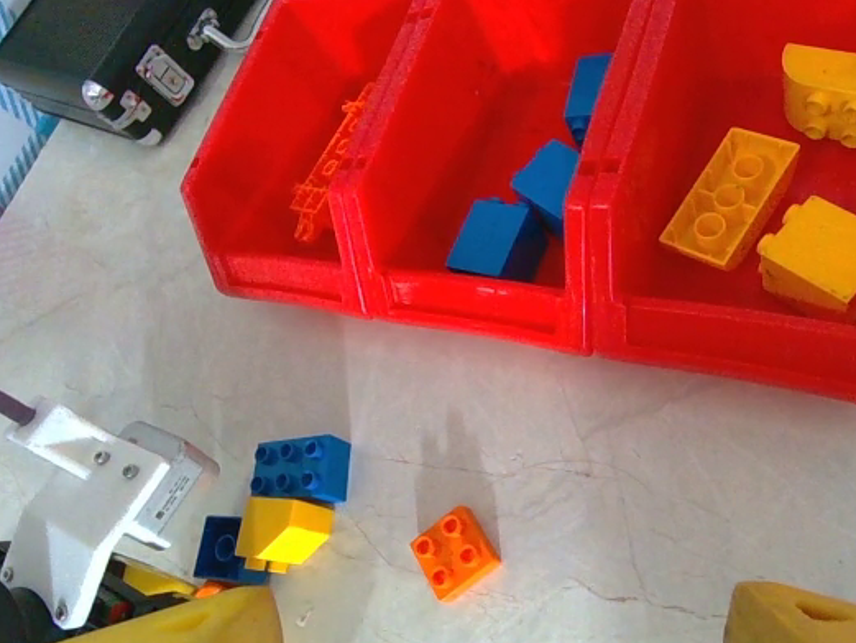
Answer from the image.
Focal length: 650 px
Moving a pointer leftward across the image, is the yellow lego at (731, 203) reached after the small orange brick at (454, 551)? no
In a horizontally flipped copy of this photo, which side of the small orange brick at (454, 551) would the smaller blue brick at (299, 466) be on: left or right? right
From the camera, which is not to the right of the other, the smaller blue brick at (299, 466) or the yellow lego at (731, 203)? the smaller blue brick
